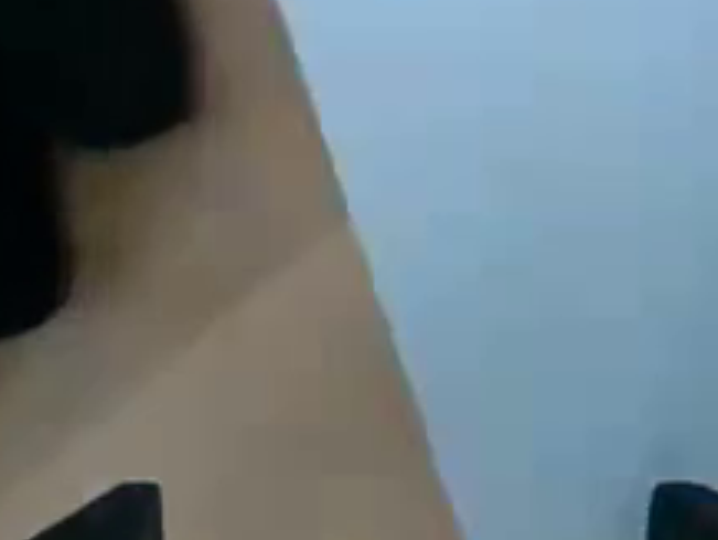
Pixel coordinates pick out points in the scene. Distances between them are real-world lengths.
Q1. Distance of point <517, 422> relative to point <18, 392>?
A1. 5.9 cm.

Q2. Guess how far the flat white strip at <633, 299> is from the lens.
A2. 11.0 cm.

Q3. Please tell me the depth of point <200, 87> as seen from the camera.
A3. 12.0 cm.

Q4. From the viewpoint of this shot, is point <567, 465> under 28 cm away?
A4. Yes.

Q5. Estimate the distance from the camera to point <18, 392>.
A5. 12.7 cm.

